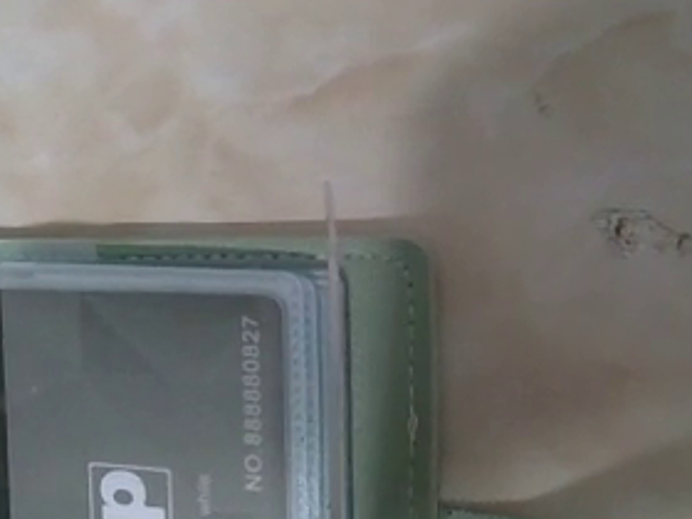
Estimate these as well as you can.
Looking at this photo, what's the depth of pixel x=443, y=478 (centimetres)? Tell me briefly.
15.0 centimeters.
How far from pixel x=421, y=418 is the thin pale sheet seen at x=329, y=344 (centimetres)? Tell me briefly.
Close to 1.8 centimeters.
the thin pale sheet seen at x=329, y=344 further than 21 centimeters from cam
No
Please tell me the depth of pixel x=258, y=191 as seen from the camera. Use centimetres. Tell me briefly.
Roughly 15.7 centimeters.
